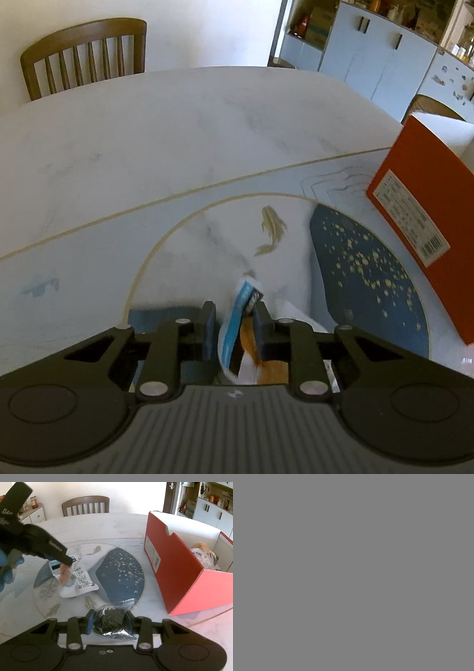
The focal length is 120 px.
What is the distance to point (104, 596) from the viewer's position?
208mm

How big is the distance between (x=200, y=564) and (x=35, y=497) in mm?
1363

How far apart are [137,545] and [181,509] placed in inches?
111.91

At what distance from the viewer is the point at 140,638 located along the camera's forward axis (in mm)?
64

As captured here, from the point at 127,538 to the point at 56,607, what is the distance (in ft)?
0.929

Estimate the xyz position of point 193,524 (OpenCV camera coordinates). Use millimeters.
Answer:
(219, -151, 263)

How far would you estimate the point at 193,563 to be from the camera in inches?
4.72

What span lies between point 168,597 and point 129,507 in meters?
1.194

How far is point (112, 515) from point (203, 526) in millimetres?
403

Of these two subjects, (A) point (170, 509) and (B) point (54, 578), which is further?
(A) point (170, 509)

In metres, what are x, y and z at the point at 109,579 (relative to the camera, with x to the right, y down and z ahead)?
(-0.015, 0.006, 0.236)

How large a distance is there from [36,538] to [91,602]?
13.4 cm

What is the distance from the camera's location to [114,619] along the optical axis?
0.120 meters

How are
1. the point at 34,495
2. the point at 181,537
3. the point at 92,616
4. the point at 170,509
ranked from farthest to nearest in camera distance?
the point at 170,509
the point at 34,495
the point at 181,537
the point at 92,616

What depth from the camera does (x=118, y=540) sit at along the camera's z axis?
34.9 centimetres

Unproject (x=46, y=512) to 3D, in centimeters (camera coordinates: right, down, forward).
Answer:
(-72.6, -69.5, 98.1)

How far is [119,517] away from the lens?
1.669ft

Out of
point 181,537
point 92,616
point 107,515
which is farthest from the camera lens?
point 107,515

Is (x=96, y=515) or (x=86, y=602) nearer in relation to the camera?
(x=86, y=602)

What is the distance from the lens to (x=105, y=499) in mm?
953

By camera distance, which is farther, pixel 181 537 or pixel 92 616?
pixel 181 537

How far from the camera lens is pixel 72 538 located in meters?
0.356

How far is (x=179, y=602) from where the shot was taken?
0.498ft
